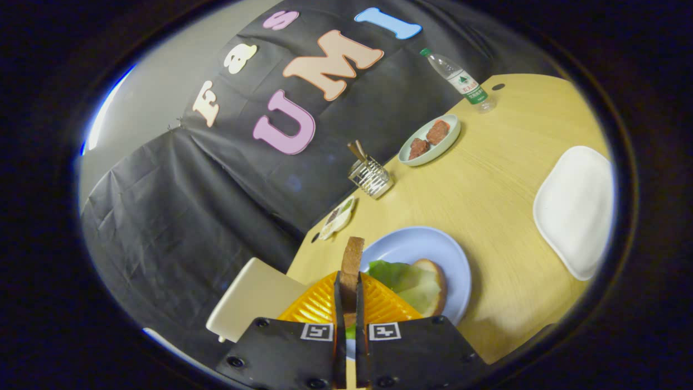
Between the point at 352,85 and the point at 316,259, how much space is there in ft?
2.576

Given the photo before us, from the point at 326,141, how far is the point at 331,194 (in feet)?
1.042

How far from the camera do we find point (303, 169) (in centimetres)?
92.1

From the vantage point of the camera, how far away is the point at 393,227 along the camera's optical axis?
31.8 centimetres

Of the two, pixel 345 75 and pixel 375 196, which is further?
pixel 345 75

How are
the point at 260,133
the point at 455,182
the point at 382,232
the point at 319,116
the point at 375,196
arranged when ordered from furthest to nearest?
1. the point at 260,133
2. the point at 319,116
3. the point at 375,196
4. the point at 382,232
5. the point at 455,182

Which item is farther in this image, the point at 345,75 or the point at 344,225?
the point at 345,75

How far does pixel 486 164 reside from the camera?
9.02 inches

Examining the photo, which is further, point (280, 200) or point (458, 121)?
point (280, 200)

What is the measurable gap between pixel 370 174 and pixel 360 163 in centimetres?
4.5

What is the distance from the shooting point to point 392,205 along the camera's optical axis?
0.391 m

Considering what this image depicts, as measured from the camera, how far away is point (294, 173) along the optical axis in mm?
943

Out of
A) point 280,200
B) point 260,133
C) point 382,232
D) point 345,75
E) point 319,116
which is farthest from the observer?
point 280,200

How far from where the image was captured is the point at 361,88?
65.6 centimetres

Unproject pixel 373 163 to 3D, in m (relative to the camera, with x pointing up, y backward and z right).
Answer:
(0.100, -0.491, 0.074)

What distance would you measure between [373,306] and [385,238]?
0.585 ft

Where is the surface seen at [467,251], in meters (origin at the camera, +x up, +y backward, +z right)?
(-0.069, -0.160, 0.132)

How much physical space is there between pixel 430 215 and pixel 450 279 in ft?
0.451

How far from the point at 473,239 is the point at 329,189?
0.824 m

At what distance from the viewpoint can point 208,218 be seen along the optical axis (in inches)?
30.83

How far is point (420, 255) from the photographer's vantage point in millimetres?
205

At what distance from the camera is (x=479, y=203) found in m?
0.195

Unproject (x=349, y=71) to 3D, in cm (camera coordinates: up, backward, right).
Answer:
(61.6, -61.6, 0.8)
